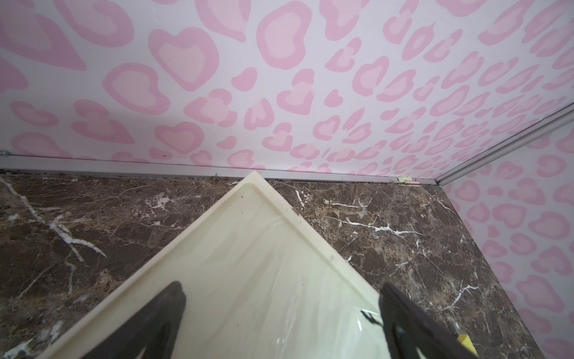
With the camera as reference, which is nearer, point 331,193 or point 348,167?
point 331,193

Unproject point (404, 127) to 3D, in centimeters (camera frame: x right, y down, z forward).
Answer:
(28.3, -10.9, 45.8)

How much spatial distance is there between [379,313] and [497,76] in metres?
0.484

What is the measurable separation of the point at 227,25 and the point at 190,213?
0.847 feet

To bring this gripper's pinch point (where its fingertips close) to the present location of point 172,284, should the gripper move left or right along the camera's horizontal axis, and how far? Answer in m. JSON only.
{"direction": "left", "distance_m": 0.049}

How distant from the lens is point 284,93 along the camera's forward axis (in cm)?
31.1

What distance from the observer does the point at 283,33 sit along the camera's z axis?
24.1 cm

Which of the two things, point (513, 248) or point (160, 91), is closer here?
point (160, 91)

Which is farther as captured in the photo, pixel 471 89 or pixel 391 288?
pixel 471 89

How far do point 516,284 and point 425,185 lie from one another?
370mm

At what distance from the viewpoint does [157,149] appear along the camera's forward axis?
34.4 cm

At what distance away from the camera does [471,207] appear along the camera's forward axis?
710mm

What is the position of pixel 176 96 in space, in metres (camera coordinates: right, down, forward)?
(-0.142, -0.106, 0.274)

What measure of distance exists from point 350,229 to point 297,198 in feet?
0.467

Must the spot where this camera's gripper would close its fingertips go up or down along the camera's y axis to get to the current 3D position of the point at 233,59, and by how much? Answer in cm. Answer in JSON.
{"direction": "up", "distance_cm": 19.1}

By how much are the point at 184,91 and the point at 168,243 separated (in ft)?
0.663

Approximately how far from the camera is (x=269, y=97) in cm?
31.0

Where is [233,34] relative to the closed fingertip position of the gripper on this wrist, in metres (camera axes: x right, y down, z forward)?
(-0.054, -0.206, 0.135)

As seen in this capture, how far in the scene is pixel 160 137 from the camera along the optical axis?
1.067ft

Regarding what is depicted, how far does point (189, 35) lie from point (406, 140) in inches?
19.90

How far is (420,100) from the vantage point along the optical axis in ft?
1.295

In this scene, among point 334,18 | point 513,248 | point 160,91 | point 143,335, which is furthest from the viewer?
point 513,248

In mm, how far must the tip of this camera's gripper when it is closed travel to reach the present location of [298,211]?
334

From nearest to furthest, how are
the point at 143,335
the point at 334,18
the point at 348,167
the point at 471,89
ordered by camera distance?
1. the point at 143,335
2. the point at 334,18
3. the point at 471,89
4. the point at 348,167

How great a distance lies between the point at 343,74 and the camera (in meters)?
0.307

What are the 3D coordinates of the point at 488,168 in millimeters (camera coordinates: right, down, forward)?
(697, -33, 670)

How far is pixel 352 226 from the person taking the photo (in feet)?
1.531
